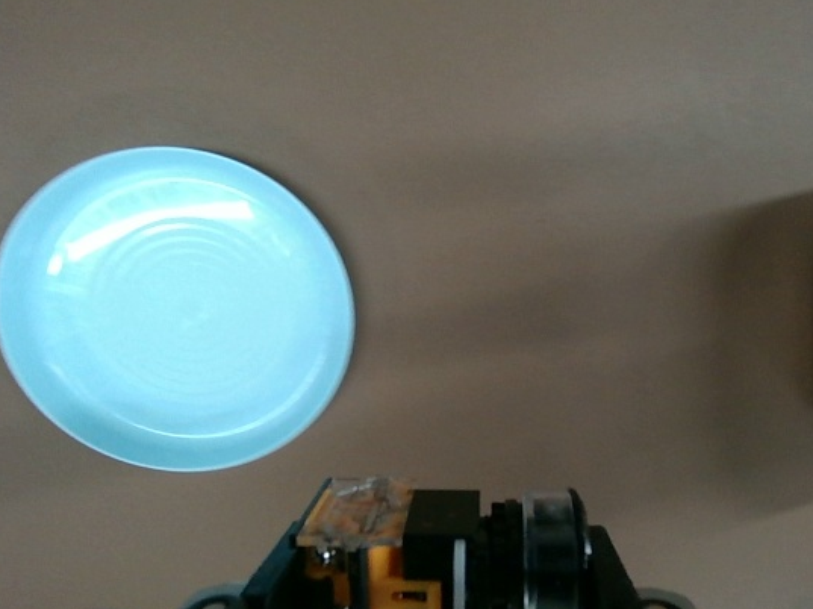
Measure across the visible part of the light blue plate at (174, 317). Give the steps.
Actual size ≈ 18.4 cm
Opposite edges: (174, 149), (174, 470)
Size in the image = 470 - 149 = 321 px
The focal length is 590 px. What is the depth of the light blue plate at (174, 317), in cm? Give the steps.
Distance = focal length · actual size / size in the image = 590 · 18.4 / 321 = 33.8 cm
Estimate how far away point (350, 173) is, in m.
0.346
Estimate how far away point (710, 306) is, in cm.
42.3
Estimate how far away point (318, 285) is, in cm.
34.5
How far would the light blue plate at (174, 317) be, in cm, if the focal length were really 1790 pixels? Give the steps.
Distance = focal length · actual size / size in the image = 1790 · 18.4 / 321 = 102.6 cm
